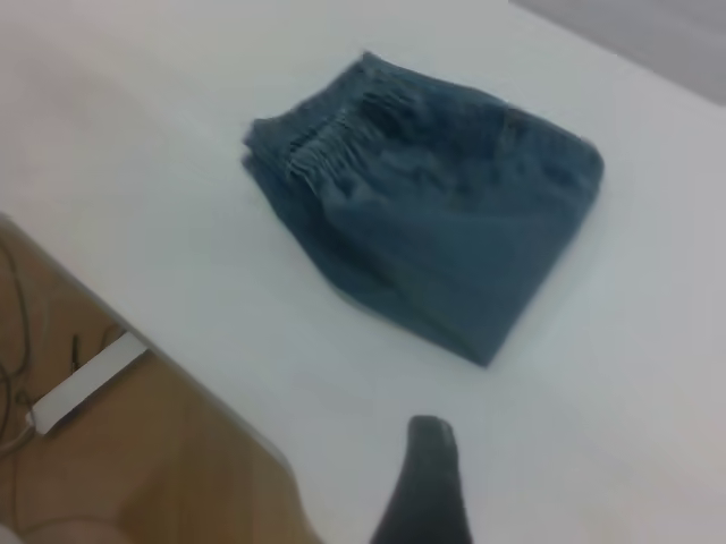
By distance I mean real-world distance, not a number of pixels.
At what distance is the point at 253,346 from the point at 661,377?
1.003 feet

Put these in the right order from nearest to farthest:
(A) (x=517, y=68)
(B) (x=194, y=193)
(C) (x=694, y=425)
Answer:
(C) (x=694, y=425) → (B) (x=194, y=193) → (A) (x=517, y=68)

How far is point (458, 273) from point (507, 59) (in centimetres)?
33.0

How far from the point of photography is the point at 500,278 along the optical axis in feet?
1.716

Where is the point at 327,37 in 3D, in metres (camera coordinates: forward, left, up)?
(0.736, 0.033, 0.256)

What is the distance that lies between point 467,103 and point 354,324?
243mm

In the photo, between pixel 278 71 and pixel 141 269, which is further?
pixel 278 71

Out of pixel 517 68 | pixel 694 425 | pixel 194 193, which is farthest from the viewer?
pixel 517 68

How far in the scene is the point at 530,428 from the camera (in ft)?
1.608

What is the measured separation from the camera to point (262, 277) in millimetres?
551

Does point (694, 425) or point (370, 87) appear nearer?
point (694, 425)

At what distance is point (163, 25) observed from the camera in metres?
0.725

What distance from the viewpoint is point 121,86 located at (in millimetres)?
666

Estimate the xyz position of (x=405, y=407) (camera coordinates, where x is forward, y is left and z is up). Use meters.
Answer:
(0.493, -0.034, -0.092)

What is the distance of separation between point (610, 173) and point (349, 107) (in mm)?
251

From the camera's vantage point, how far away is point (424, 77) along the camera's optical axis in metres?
0.666

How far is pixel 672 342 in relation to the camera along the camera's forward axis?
54.0 centimetres

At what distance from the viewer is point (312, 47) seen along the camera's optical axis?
2.383ft

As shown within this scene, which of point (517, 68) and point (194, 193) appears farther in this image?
point (517, 68)

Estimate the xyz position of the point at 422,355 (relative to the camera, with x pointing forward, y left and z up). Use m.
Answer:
(0.519, -0.049, -0.058)

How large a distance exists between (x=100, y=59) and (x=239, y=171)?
0.672 ft

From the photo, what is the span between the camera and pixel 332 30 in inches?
29.34

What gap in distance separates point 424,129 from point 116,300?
0.299 m
